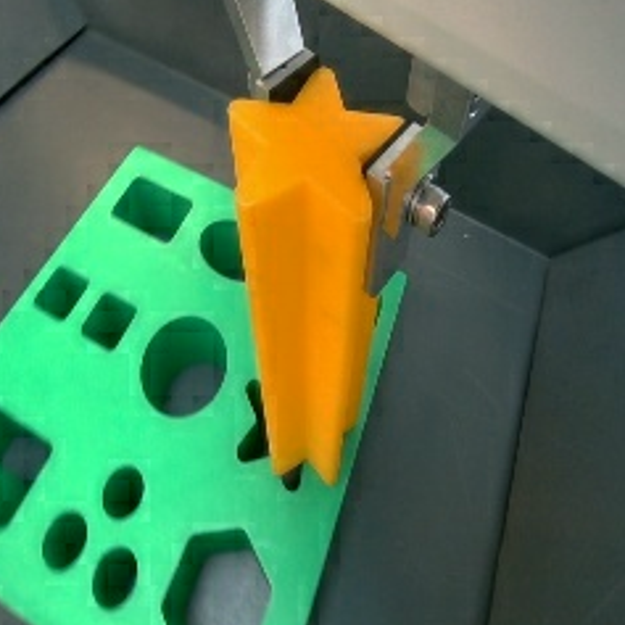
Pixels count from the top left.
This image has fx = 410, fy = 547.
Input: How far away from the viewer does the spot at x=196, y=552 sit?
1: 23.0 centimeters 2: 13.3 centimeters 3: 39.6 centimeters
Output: 1: 23.0 centimeters
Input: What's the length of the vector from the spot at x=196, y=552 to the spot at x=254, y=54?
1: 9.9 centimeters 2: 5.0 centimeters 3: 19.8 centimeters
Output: 3: 19.8 centimeters
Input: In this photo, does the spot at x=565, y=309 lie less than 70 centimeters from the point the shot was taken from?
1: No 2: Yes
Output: 2: Yes
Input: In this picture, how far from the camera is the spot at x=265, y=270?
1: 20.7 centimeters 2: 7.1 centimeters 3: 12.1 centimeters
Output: 3: 12.1 centimeters
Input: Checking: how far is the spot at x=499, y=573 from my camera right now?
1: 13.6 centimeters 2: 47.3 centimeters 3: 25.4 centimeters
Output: 3: 25.4 centimeters
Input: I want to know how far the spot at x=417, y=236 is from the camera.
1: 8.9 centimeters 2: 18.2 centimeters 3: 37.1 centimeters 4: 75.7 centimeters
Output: 3: 37.1 centimeters
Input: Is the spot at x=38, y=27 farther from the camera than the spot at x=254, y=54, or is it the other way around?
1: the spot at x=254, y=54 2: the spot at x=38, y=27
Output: 2: the spot at x=38, y=27
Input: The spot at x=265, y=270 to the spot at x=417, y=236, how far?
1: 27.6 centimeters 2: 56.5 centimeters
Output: 1: 27.6 centimeters
